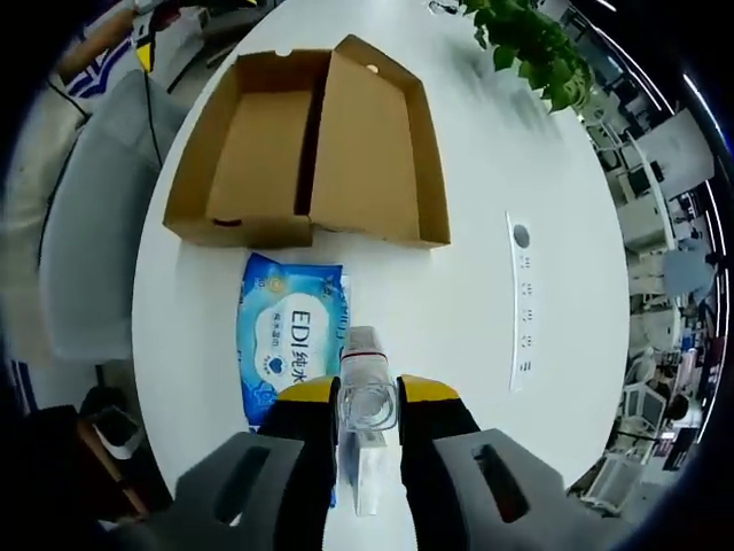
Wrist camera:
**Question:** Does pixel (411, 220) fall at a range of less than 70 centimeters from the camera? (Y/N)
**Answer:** Y

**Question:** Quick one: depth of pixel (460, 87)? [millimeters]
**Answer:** I'd estimate 392 millimeters.

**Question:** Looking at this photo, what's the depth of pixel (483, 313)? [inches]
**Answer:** 11.9 inches.

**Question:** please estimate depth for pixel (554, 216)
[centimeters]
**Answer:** It's about 36.8 centimeters away.

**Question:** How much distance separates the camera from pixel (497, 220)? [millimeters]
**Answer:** Somewhere near 334 millimeters.

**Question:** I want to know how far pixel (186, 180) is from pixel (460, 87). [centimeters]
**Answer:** 54.3 centimeters or so.

